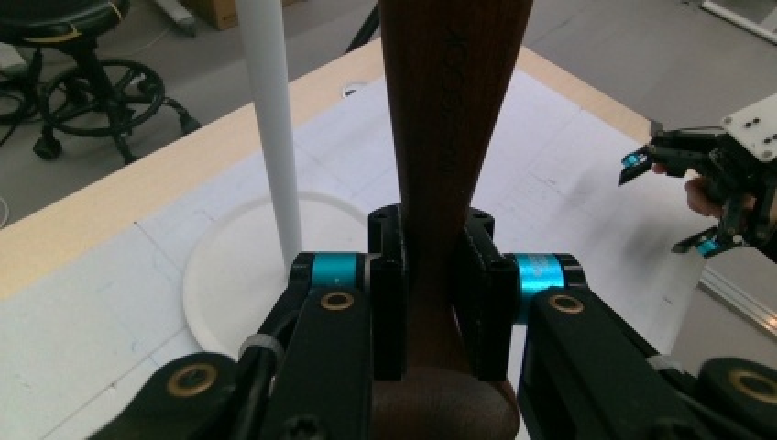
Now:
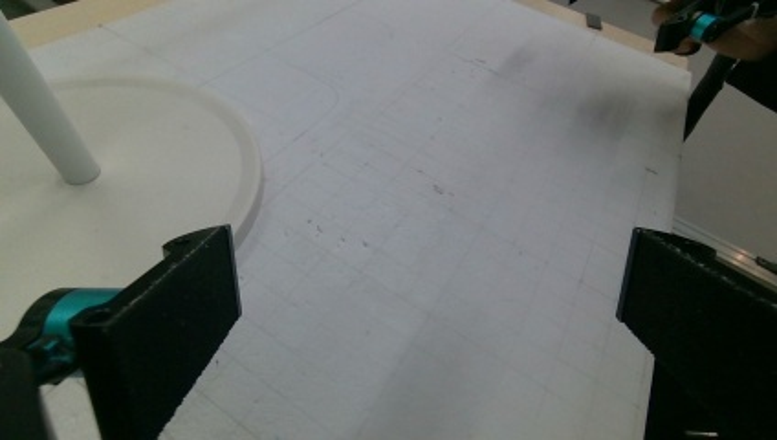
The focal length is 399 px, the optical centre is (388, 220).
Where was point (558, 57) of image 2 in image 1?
[616, 180]
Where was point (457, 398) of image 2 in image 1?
out of view
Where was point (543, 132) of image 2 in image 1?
[590, 258]
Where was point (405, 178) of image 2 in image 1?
hidden
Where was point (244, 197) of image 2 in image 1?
hidden
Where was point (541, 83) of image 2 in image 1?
[597, 208]
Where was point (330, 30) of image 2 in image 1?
hidden
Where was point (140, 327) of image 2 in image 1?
on the gripper
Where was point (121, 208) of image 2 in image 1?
hidden
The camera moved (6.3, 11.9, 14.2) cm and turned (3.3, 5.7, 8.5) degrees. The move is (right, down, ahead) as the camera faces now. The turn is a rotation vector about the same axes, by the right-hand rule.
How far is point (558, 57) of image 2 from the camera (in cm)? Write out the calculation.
Match in image 1: (616, 180)
Lens distortion: small
With the camera's turn undone = (616, 180) rotated by (-3.3, -5.7, -8.5) degrees = (559, 176)
Disparity in y = 176 - 57 = 119 px
Pixels from centre = 176 - 220 = -44 px
Depth = (focal length * move down - pixels from centre * move ahead) / disparity = (399 * 11.9 - (-44) * 14.2) / 119 = (4748.1 - (-624.8)) / 119 = 5372.9 / 119 = 45.2 cm
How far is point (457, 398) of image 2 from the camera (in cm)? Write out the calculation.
Match in image 1: out of view, so can't triangulate
Depth ≈ 19.8 cm
